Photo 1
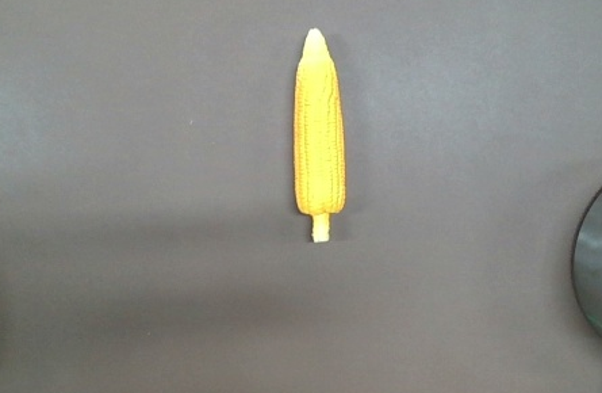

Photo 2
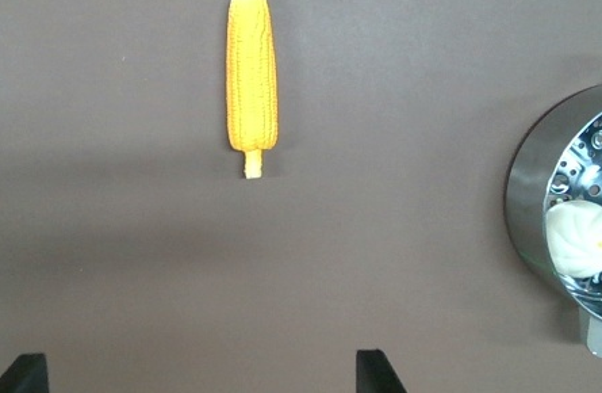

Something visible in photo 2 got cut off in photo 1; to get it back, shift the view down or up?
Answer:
down
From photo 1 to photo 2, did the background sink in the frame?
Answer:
no
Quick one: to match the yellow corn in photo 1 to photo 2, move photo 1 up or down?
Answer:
up
